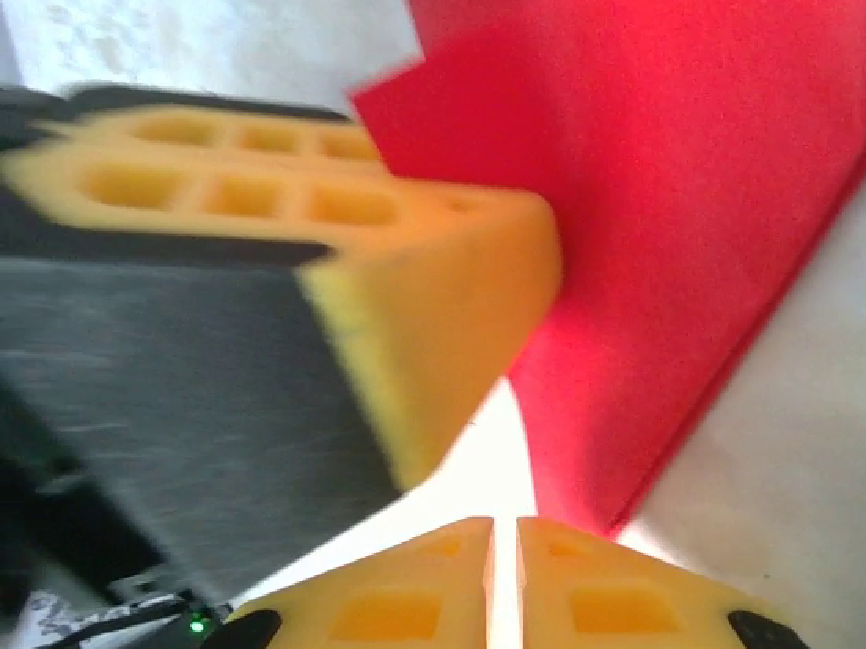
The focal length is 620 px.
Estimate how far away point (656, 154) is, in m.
0.07
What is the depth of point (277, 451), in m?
0.07
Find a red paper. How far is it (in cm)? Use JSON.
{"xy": [689, 93], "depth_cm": 6.9}
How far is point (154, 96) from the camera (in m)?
0.09
